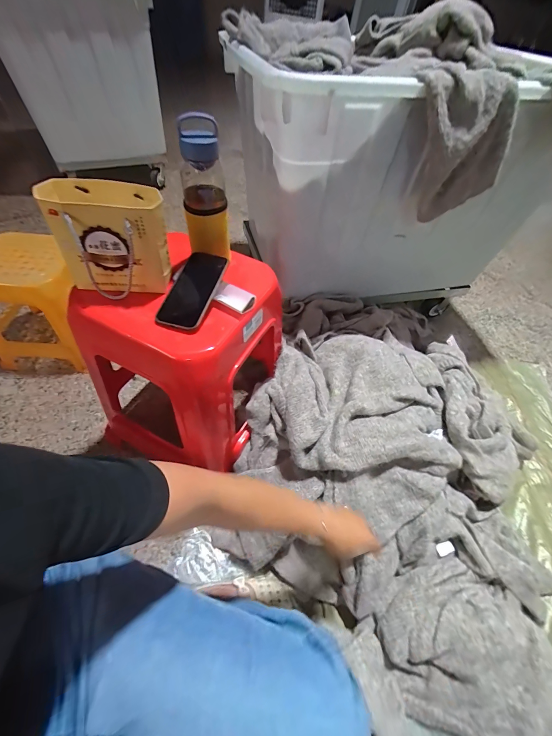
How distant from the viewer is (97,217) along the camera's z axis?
395mm

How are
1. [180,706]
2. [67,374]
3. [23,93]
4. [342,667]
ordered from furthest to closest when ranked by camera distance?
1. [23,93]
2. [67,374]
3. [342,667]
4. [180,706]

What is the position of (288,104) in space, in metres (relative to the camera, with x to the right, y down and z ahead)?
(0.023, -0.480, 0.517)

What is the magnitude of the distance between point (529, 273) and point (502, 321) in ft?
1.641

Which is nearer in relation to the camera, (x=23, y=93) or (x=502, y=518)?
(x=502, y=518)

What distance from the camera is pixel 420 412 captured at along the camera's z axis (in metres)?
0.683

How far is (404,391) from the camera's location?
688 mm

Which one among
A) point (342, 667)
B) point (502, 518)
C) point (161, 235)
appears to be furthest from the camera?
point (502, 518)

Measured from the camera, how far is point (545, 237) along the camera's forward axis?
178.3 centimetres

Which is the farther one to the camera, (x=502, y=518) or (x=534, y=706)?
(x=502, y=518)

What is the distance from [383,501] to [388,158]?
738mm

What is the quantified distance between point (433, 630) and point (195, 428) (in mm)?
635

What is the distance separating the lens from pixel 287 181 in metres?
0.660

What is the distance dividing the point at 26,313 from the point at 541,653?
158.9 cm

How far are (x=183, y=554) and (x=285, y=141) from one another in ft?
3.057

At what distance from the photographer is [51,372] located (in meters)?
0.926

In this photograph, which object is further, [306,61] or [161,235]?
[306,61]

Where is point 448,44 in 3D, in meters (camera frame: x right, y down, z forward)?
(0.427, -0.800, 0.707)

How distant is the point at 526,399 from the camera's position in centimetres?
103.7

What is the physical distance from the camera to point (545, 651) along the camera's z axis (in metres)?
0.535

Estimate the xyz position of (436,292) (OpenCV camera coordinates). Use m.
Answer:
(0.608, -0.286, 1.107)

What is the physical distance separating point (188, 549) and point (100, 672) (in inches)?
15.70

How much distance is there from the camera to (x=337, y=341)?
31.69 inches
